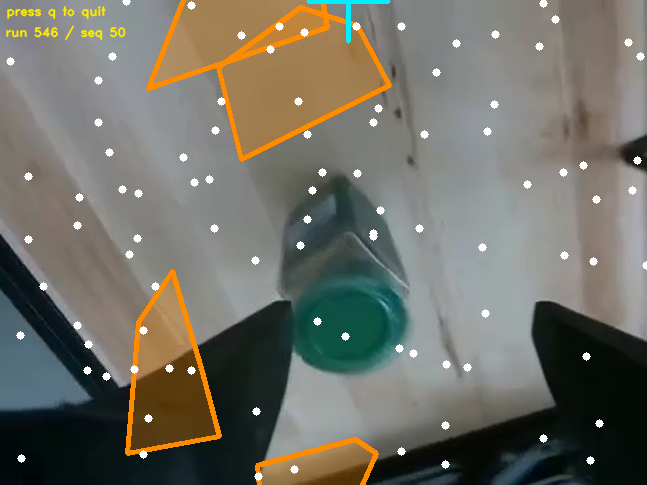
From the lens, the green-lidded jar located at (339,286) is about 15.1 centimetres away.
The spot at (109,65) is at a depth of 22.1 centimetres.
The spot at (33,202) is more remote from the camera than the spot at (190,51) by 3.3 centimetres.
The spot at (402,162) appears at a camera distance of 24.0 centimetres.
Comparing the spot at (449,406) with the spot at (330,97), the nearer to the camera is the spot at (330,97).
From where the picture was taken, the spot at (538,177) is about 24.3 centimetres away.
